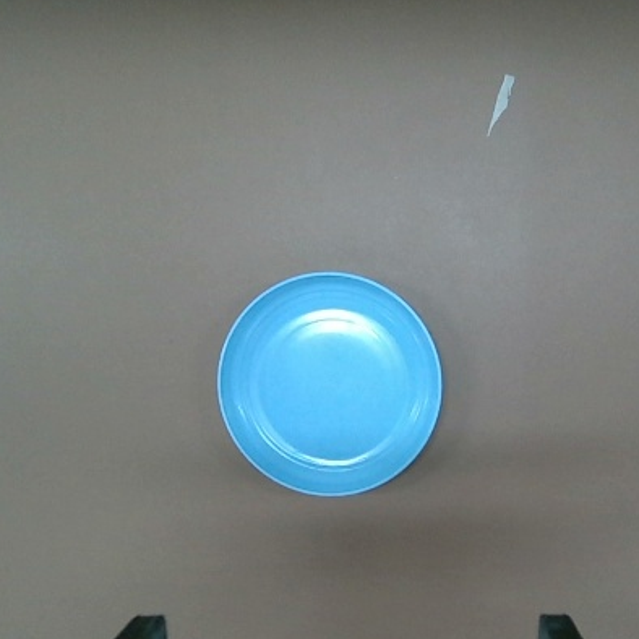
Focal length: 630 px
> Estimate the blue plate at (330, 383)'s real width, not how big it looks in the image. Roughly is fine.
20 centimeters.
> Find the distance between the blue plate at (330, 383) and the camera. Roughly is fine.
57 centimeters.
